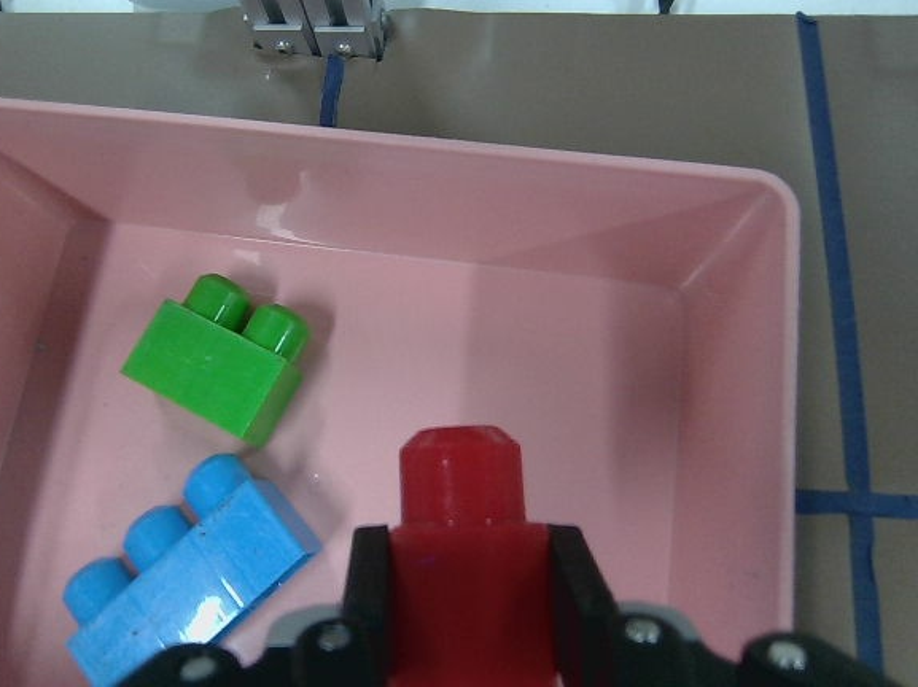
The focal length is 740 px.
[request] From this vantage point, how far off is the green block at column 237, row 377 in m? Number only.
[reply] 0.317
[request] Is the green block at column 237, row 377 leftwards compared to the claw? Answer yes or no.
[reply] Yes
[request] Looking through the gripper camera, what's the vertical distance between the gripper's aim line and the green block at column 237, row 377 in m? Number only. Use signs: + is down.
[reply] -0.013
